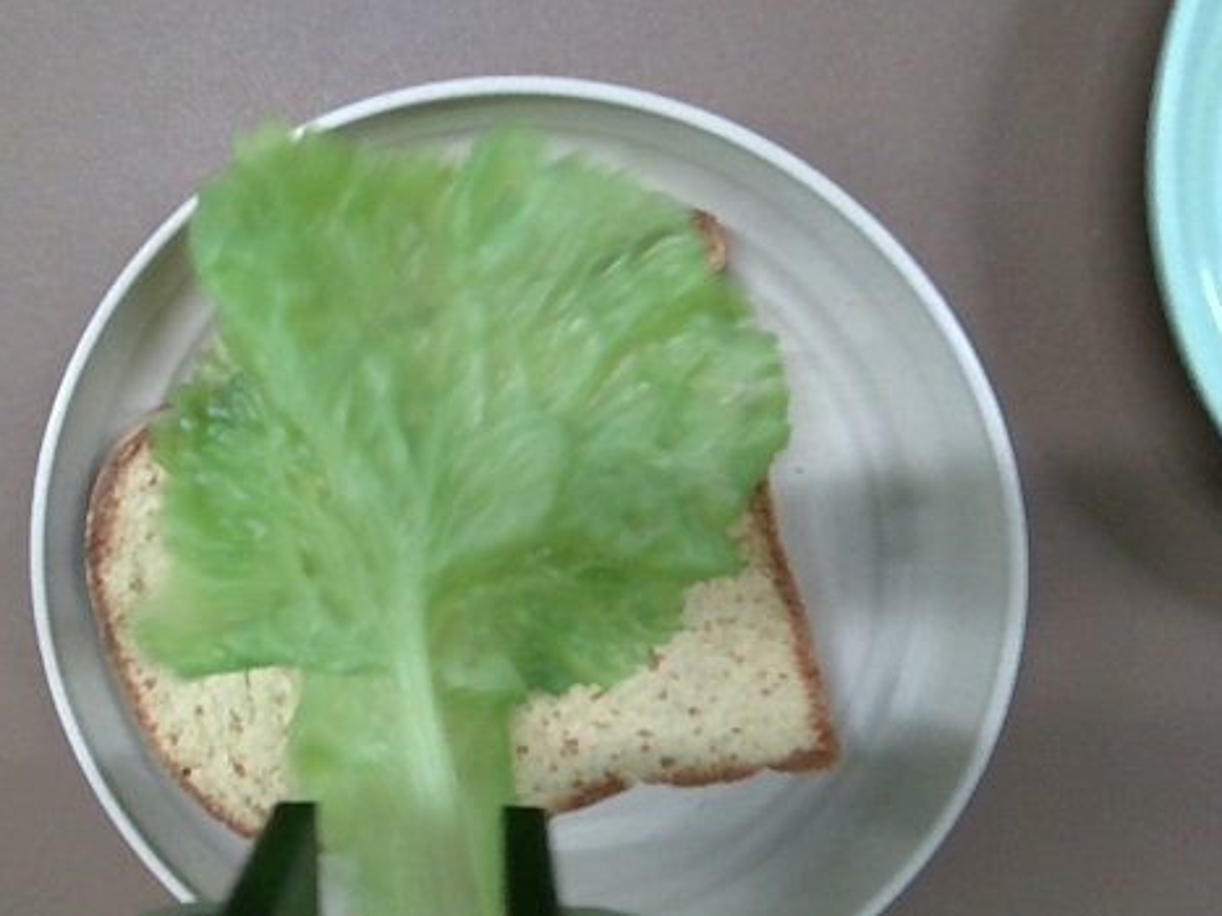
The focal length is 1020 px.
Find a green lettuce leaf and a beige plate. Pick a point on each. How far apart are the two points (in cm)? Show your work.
Green lettuce leaf: pixel (451, 469), depth ≈ 17.9 cm
Beige plate: pixel (893, 548), depth ≈ 21.0 cm
Offset in the image plane ≈ 9.2 cm
Depth offset = 21.0 - 17.9 = 3.1 cm
Straight-line distance = sqrt(offset in the image plane^2 + depth offset^2) = sqrt(9.2^2 + 3.1^2) = 9.7 cm
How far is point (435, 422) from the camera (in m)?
0.180
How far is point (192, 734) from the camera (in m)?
0.217
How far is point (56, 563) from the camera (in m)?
0.212
